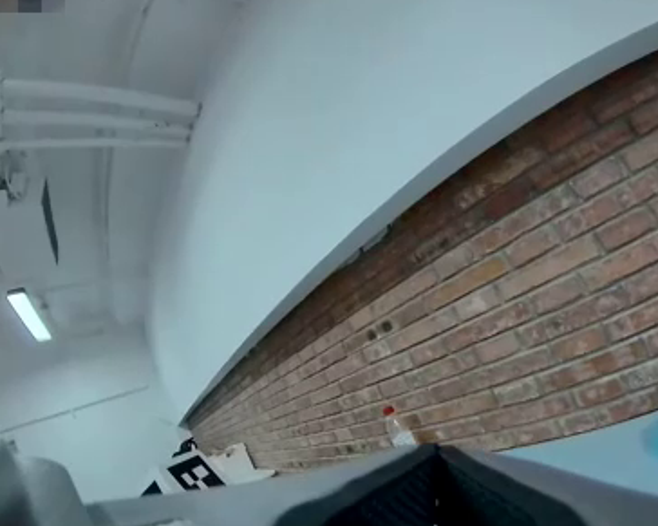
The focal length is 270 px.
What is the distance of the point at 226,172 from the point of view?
126.7 cm

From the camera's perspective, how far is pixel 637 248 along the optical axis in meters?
0.295

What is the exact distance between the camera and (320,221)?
75.7cm

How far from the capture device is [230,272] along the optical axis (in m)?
1.255

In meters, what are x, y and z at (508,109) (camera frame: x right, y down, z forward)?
(0.288, -0.289, 0.391)

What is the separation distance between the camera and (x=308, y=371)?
3.586ft

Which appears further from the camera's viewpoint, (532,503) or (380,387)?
(380,387)

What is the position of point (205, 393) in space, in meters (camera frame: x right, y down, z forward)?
(-1.023, 0.957, 2.064)

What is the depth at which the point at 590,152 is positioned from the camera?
36.5cm

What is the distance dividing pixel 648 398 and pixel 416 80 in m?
0.835

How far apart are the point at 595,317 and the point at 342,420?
923 millimetres

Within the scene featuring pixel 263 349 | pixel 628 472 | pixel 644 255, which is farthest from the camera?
pixel 263 349

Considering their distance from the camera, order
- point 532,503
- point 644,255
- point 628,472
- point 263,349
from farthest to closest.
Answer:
1. point 263,349
2. point 644,255
3. point 628,472
4. point 532,503

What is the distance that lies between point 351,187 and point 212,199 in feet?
3.227

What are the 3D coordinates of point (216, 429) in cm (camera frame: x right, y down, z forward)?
(-119.7, 152.5, 245.8)

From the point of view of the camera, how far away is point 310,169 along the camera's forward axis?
793 millimetres

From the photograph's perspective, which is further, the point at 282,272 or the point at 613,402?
the point at 282,272

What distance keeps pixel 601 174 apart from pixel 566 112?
0.153m

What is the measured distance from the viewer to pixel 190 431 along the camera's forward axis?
3.751 meters

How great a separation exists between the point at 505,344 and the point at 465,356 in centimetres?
11.1

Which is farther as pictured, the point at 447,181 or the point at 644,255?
the point at 447,181

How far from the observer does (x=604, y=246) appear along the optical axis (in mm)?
345

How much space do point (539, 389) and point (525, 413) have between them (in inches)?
2.96
